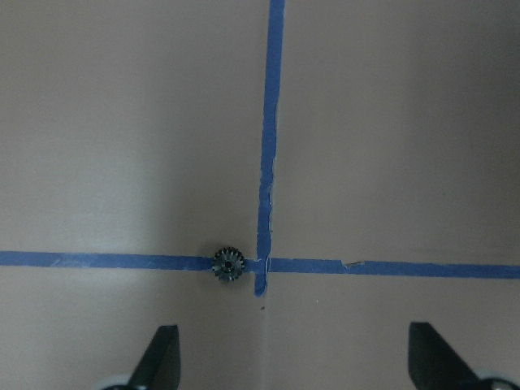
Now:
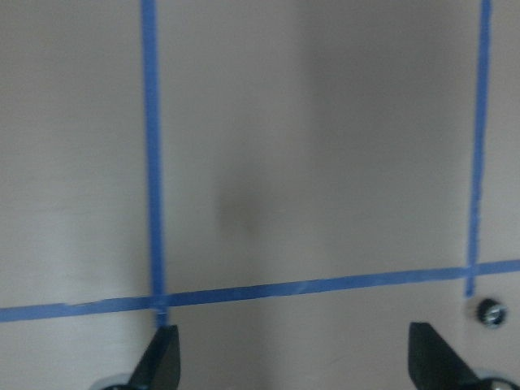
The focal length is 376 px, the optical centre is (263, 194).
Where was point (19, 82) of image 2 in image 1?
out of view
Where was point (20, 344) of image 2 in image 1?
out of view
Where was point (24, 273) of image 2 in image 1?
out of view
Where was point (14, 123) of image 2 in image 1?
out of view
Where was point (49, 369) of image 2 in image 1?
out of view
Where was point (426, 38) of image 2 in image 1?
out of view
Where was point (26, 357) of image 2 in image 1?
out of view
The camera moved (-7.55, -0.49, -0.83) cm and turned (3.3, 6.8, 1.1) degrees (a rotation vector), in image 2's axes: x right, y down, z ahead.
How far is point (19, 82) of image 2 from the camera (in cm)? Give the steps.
Match in image 1: out of view, so can't triangulate
Estimated depth ≈ 22.3 cm
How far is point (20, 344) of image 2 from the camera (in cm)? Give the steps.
Match in image 1: out of view, so can't triangulate
Estimated depth ≈ 23.1 cm
